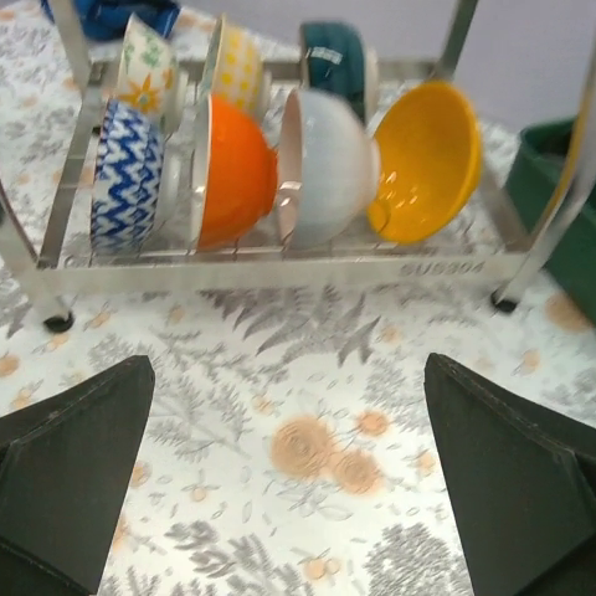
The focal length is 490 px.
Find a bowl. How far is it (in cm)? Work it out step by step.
Position in the image: (428, 133)
Endpoints: (420, 239), (433, 82)
Apparent size = sqrt((433 - 420)^2 + (239 - 82)^2) = 158 px
Real size: about 11.9 cm
Distance = focal length * real size / apparent size = 490 * 11.9 / 158 = 36.9 cm
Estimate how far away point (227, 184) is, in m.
0.33
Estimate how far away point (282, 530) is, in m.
0.32
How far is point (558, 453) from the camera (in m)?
0.08
